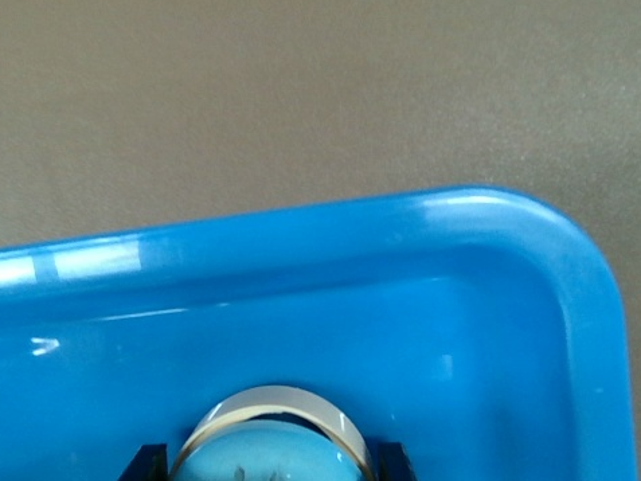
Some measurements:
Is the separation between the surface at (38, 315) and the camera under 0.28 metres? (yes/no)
yes
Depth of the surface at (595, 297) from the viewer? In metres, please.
0.125 metres
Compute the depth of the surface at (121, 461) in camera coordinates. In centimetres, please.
16.0 centimetres
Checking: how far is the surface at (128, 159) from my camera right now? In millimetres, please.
161 millimetres
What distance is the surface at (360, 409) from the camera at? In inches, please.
6.1 inches
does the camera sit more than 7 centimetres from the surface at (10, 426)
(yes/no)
yes
